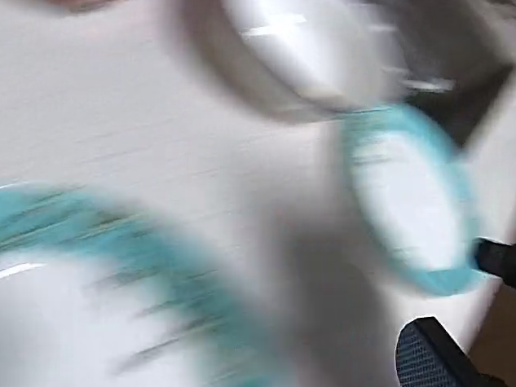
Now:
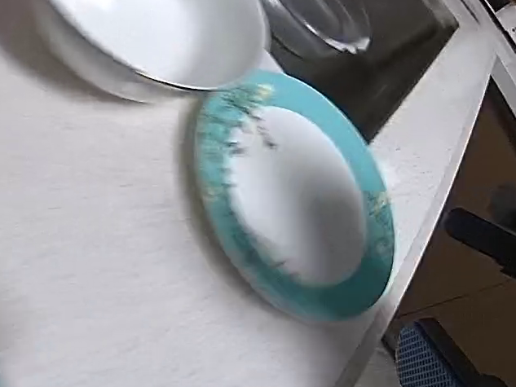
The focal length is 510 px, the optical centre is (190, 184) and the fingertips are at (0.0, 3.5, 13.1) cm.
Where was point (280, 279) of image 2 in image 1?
[407, 260]
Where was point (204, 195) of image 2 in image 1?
[350, 195]
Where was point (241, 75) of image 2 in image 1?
[369, 103]
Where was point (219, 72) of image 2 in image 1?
[356, 99]
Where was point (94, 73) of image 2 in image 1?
[268, 95]
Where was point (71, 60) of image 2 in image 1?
[250, 83]
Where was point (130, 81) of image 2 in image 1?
[293, 102]
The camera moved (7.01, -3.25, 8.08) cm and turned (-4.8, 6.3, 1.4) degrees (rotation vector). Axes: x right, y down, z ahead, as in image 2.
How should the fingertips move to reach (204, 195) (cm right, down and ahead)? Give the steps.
Match in image 1: (350, 195)
Lens distortion: too large to triangulate
Depth by eye ≈ 28.8 cm
Right of the camera = (x - centre x) · depth / focal length = (204 - 190) · 28.8 / 510 = 0.8 cm
Down from the camera = (y - centre y) · depth / focal length = (195 - 184) · 28.8 / 510 = 0.6 cm
Offset = (right, down, depth) - fingertips = (0.8, 0.6, 28.8) - (0.0, 3.5, 13.1) = (0.8, -2.9, 15.7) cm
Between the fingers? no
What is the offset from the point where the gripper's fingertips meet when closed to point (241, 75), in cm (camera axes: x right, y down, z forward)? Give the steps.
Match in image 1: (369, 103)
Lens distortion: too large to triangulate
Depth by eye ≈ 31.3 cm
Right of the camera = (x - centre x) · depth / focal length = (241 - 190) · 31.3 / 510 = 3.1 cm
Down from the camera = (y - centre y) · depth / focal length = (75 - 184) · 31.3 / 510 = -6.7 cm
Offset = (right, down, depth) - fingertips = (3.1, -6.7, 31.3) - (0.0, 3.5, 13.1) = (3.1, -10.2, 18.2) cm
Between the fingers? no
